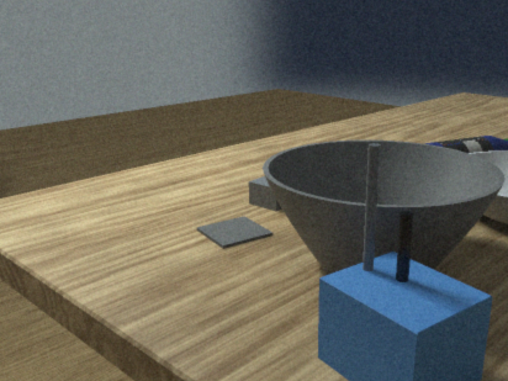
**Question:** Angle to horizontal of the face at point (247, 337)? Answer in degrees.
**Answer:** 0

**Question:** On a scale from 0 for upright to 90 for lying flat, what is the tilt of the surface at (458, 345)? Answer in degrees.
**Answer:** 0

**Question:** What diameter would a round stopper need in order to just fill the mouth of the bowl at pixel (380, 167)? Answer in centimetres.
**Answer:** 15.9

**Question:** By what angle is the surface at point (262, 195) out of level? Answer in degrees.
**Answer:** 90

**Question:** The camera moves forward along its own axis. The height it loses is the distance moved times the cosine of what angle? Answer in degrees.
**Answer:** 72

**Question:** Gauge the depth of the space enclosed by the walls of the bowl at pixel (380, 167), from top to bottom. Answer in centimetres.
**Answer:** 6.8

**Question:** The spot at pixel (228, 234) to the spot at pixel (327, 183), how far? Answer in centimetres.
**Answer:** 9.1

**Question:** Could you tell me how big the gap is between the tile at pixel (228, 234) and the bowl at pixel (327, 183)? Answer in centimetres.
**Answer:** 4.2

